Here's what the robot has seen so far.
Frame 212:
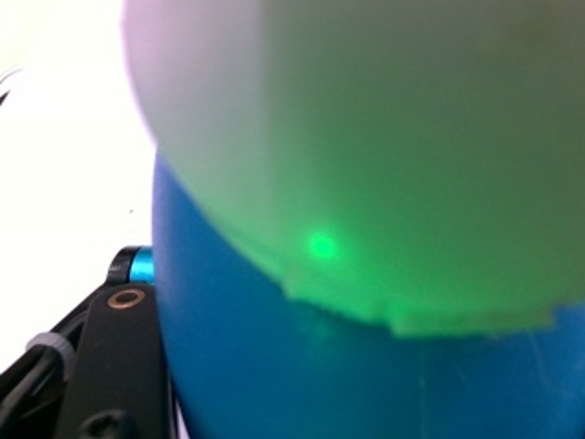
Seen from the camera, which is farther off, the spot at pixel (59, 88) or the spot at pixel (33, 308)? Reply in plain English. The spot at pixel (59, 88) lies farther out.
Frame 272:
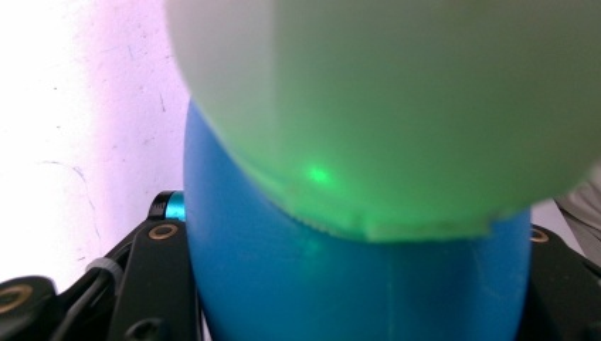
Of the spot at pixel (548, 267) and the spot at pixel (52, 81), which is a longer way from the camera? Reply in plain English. The farther one is the spot at pixel (52, 81).
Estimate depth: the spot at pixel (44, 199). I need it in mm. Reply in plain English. Looks like 207 millimeters.
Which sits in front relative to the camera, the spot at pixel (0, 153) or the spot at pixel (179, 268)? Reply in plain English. It's the spot at pixel (179, 268).
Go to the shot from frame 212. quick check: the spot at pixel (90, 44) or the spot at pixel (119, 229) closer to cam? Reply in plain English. Closer: the spot at pixel (119, 229)
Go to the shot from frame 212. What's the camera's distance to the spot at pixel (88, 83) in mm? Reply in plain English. 296 millimeters, roughly.
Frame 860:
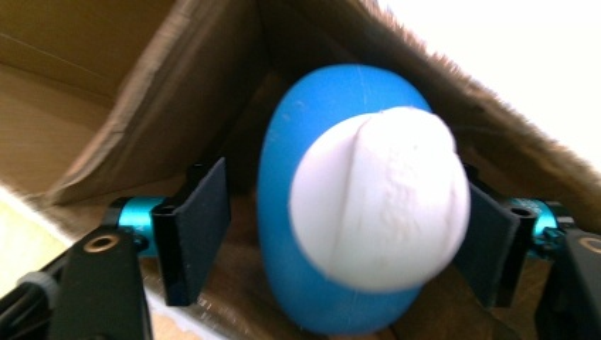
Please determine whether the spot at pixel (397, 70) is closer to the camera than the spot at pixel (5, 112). Yes
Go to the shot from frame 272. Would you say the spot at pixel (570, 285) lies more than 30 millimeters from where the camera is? Yes
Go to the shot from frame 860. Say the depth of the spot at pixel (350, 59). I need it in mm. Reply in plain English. About 116 millimeters from the camera.
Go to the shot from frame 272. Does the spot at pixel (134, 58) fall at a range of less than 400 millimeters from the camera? Yes
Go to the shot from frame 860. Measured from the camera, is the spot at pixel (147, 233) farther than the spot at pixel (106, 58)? No
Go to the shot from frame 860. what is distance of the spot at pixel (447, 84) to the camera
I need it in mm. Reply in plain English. About 86 millimeters from the camera.
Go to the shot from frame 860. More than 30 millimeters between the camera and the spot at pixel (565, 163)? Yes
